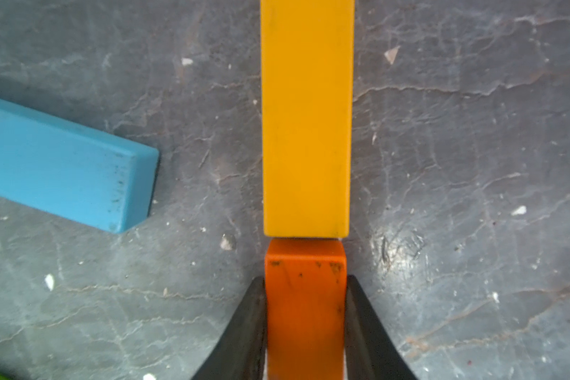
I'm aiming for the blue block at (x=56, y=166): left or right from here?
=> Easy: left.
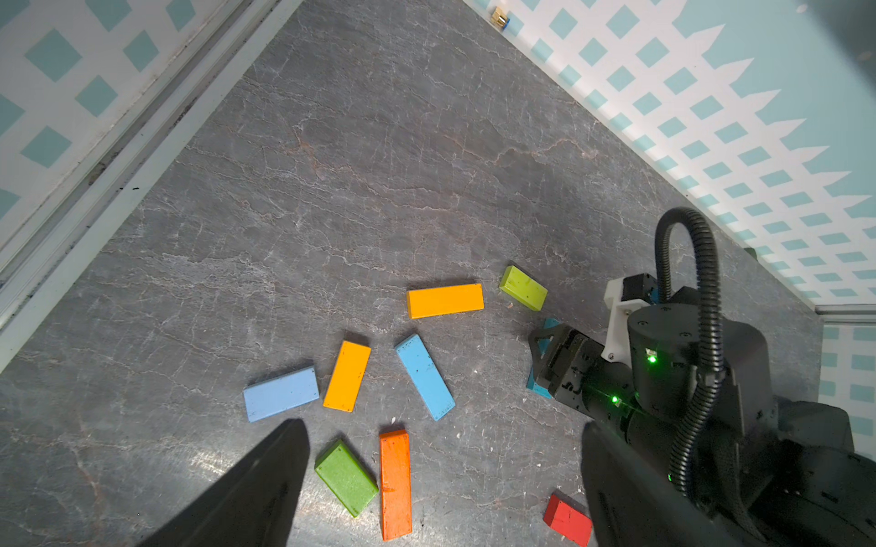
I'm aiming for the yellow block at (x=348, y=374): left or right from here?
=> Easy: left.
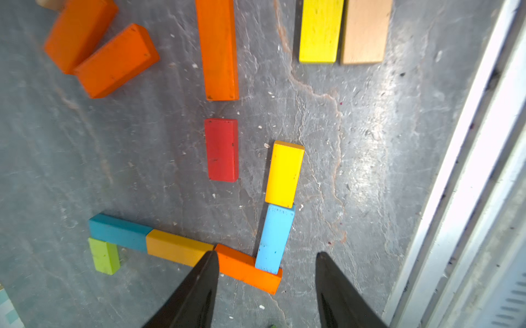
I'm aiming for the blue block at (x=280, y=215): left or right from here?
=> Easy: right.
